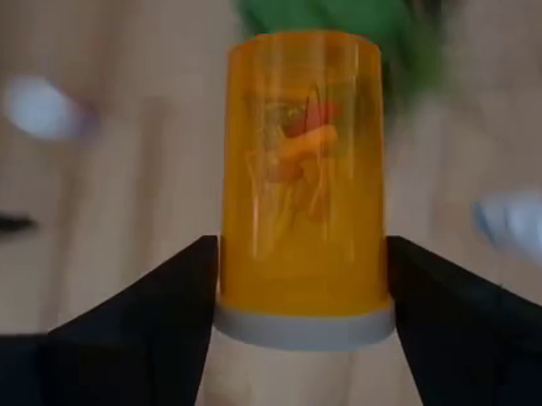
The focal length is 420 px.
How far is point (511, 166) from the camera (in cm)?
39.8
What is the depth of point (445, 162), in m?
0.394
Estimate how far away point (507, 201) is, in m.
0.387
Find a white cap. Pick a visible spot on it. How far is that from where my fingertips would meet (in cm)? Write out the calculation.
Where the fingertips would meet: at (306, 261), depth ~ 11.0 cm
White cap: at (42, 111), depth ~ 29.4 cm
Forward = object depth - fingertip depth = 29.4 - 11.0 = 18.4 cm
Right of the fingertips ~ -17.0 cm
Down from the fingertips ~ -7.3 cm
Straight-line distance = sqrt(forward**2 + right**2 + down**2) = sqrt(18.4**2 + (-17.0)**2 + (-7.3)**2) = 26.1 cm
